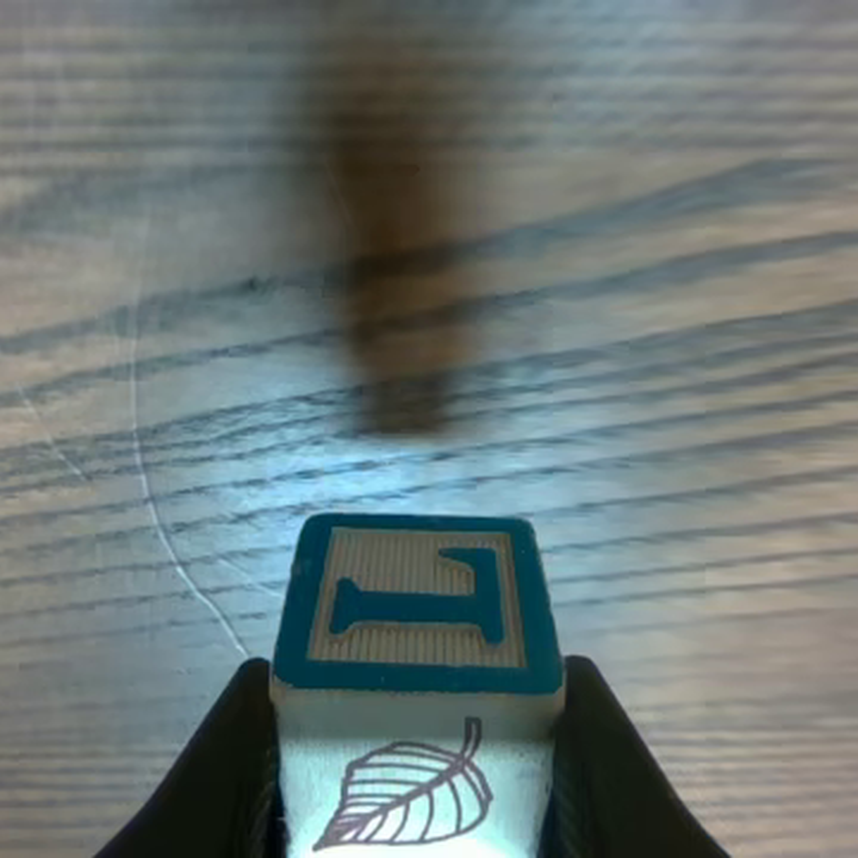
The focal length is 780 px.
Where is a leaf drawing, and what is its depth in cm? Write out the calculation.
Location: (413, 785)
Opposite edges: (329, 820), (479, 771)
Apparent size = √((479 - 329)² + (820 - 771)²) = 158 px
Physical size ≈ 1.8 cm
Depth = focal length × physical size / apparent size = 780 × 1.8 / 158 = 8.9 cm
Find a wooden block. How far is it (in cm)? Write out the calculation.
Location: (418, 670)
Opposite edges: (272, 686), (561, 686)
Apparent size = 561 - 272 = 289 px
Physical size ≈ 3.0 cm
Depth = focal length × physical size / apparent size = 780 × 3.0 / 289 = 8.1 cm
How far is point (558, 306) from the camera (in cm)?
12.3
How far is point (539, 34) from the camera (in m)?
0.10
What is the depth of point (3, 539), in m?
0.14
